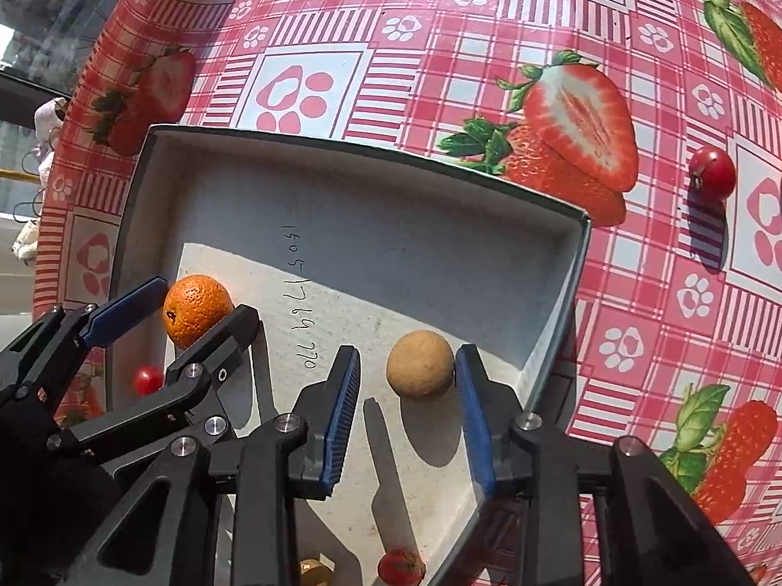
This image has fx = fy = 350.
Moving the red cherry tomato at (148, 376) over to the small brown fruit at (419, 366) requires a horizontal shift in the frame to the right.
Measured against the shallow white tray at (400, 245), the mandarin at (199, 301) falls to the left in the image.
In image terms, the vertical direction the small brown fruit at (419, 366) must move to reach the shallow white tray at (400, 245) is up.
